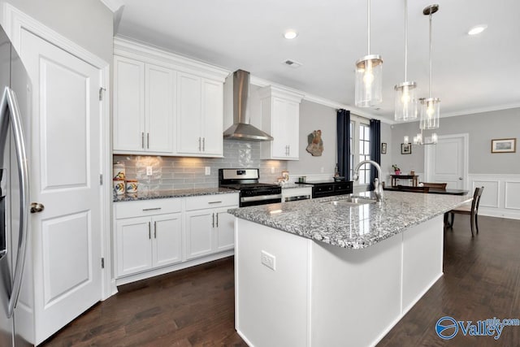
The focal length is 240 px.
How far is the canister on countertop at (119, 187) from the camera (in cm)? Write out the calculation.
Opposite edges: (119, 180), (119, 195)
Physical span ≈ 16.7 cm
Apparent span = 195 - 180 = 15 px
Depth = focal length × physical span / apparent span = 240 × 16.7 / 15 = 267.2 cm
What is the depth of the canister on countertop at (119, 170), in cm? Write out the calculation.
Opposite edges: (119, 161), (119, 180)
Physical span ≈ 21.6 cm
Apparent span = 180 - 161 = 19 px
Depth = focal length × physical span / apparent span = 240 × 21.6 / 19 = 272.8 cm
